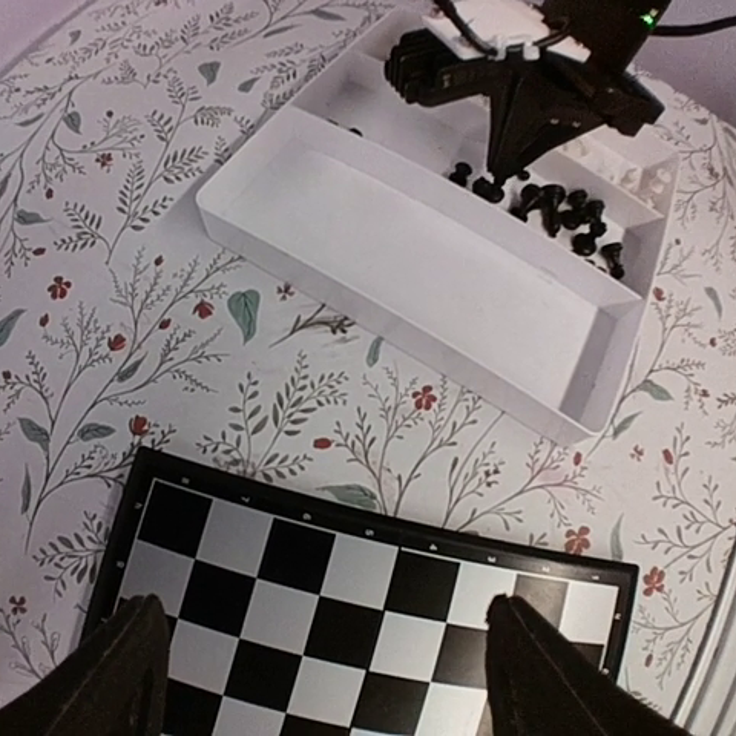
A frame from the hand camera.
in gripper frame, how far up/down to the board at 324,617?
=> Down by 0.123m.
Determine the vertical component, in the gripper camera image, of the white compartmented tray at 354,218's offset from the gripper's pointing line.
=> Up by 0.029m.
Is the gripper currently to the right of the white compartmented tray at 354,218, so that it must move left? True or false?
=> False.
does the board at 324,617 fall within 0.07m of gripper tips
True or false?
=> False.
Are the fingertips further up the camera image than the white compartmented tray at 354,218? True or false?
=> False.
